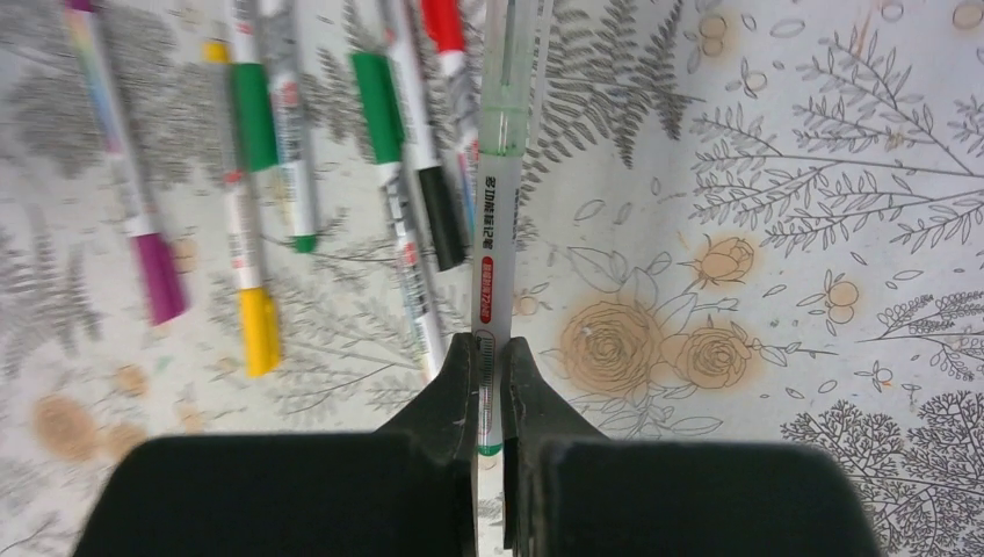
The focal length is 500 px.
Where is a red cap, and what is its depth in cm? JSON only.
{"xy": [449, 23], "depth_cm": 17.9}
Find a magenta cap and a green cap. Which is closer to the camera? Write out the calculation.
Magenta cap: pixel (165, 296), depth ≈ 22.7 cm
Green cap: pixel (381, 110), depth ≈ 19.1 cm
Depths: 19.1 < 22.7
Answer: green cap
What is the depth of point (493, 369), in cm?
11.1
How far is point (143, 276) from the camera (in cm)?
22.5
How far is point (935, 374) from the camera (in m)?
0.188
